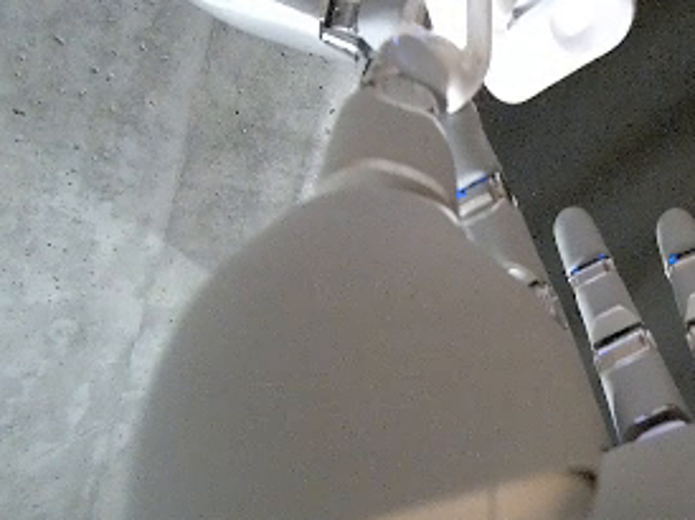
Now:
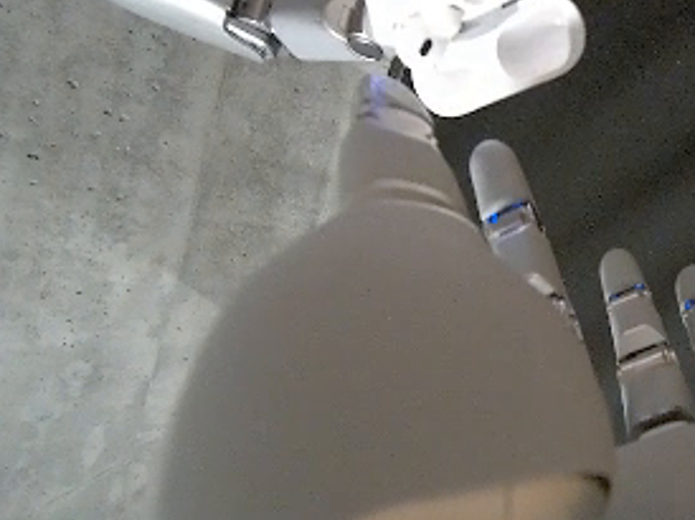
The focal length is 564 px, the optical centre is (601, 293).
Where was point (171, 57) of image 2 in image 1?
[158, 16]
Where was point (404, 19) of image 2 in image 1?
moved
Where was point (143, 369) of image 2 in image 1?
[128, 328]
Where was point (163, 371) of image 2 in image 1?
[148, 331]
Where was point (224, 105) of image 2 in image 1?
[211, 67]
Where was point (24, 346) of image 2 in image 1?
[9, 302]
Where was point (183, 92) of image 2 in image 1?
[170, 52]
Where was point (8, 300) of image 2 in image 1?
out of view
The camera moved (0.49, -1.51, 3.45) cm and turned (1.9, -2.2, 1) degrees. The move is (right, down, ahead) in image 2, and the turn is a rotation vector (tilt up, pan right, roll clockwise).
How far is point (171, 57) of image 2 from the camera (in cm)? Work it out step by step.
Match in image 1: (158, 16)
Lens distortion: small, but non-square pixels can throw off triangulation
Depth by eye ≈ 72.7 cm
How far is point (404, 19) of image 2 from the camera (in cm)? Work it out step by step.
Match in image 1: it moved, so can't triangulate
Depth by eye ≈ 16.1 cm
